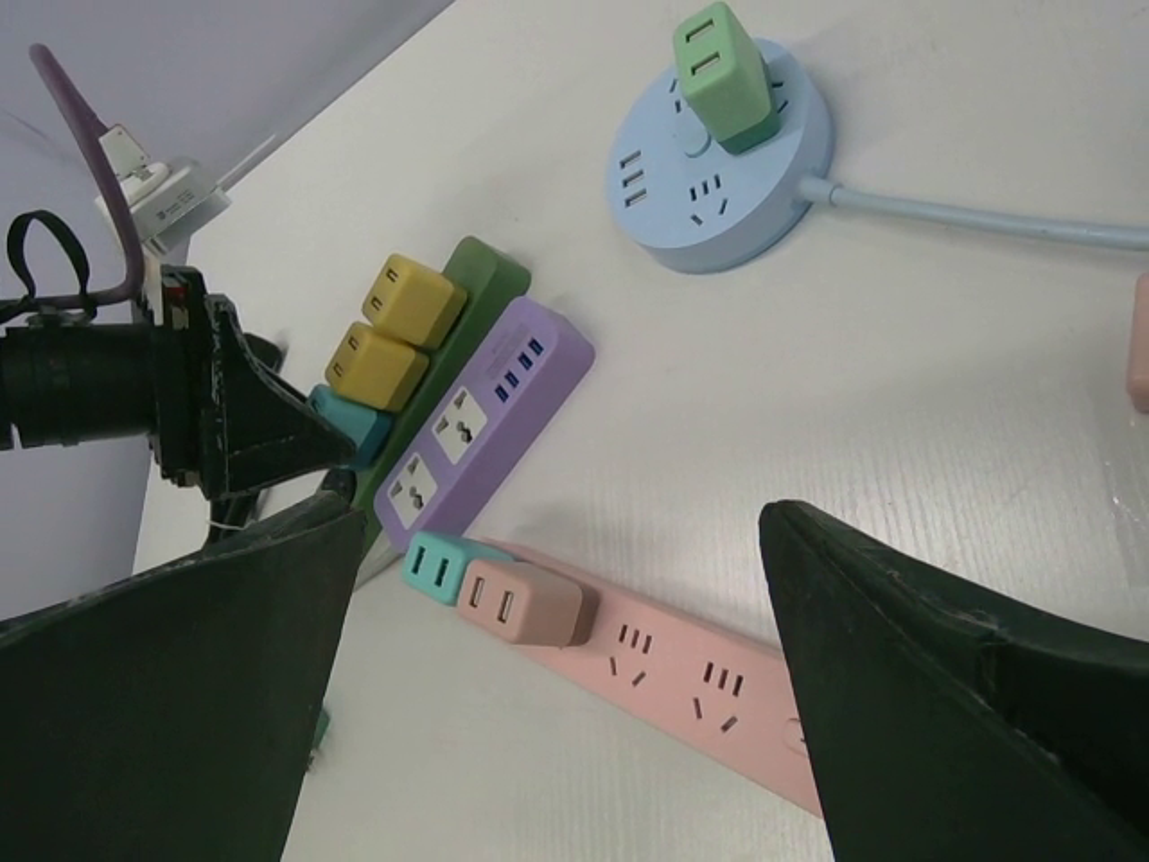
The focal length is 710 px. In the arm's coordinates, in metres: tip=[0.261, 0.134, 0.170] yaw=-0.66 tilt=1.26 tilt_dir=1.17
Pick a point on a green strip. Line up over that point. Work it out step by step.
Green strip: at (492, 279)
Going straight down, the gripper lands at: (834, 573)
Offset right in the image ≈ -0.169 m
Offset up in the image ≈ 0.175 m
Image right, in the arm's axes = (cos(yaw), sin(yaw)) = (cos(-0.66), sin(-0.66)) = (0.790, -0.613)
Image up, in the arm's axes = (-sin(yaw), cos(yaw)) = (0.613, 0.790)
Move = offset right × image right + offset up × image up = -0.169 × (0.790, -0.613) + 0.175 × (0.613, 0.790) = (-0.026, 0.242) m
Goal = tip + move = (0.261, 0.134) + (-0.026, 0.242) = (0.235, 0.376) m
Length of the move = √((-0.026)² + 0.242²) = 0.243 m
Already lined up (within 0.02 m)? 0.243 ≥ 0.02, so no
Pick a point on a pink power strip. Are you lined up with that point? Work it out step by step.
Pink power strip: at (711, 686)
Going straight down, the gripper lands at: (834, 573)
Offset right in the image ≈ -0.041 m
Offset up in the image ≈ -0.042 m
Image right, in the arm's axes = (cos(yaw), sin(yaw)) = (cos(-0.66), sin(-0.66)) = (0.790, -0.613)
Image up, in the arm's axes = (-sin(yaw), cos(yaw)) = (0.613, 0.790)
Move = offset right × image right + offset up × image up = -0.041 × (0.790, -0.613) + (-0.042) × (0.613, 0.790) = (-0.058, -0.008) m
Goal = tip + move = (0.261, 0.134) + (-0.058, -0.008) = (0.203, 0.126) m
Length of the move = √((-0.058)² + (-0.008)²) = 0.059 m
Lined up (within 0.02 m)? 0.059 ≥ 0.02, so no
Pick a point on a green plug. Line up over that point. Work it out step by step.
Green plug: at (724, 79)
Going straight down, the gripper lands at: (834, 573)
Offset right in the image ≈ 0.002 m
Offset up in the image ≈ 0.184 m
Image right, in the arm's axes = (cos(yaw), sin(yaw)) = (cos(-0.66), sin(-0.66)) = (0.790, -0.613)
Image up, in the arm's axes = (-sin(yaw), cos(yaw)) = (0.613, 0.790)
Move = offset right × image right + offset up × image up = 0.002 × (0.790, -0.613) + 0.184 × (0.613, 0.790) = (0.114, 0.144) m
Goal = tip + move = (0.261, 0.134) + (0.114, 0.144) = (0.375, 0.278) m
Length of the move = √(0.114² + 0.144²) = 0.184 m
Already lined up (within 0.02 m)? 0.184 ≥ 0.02, so no
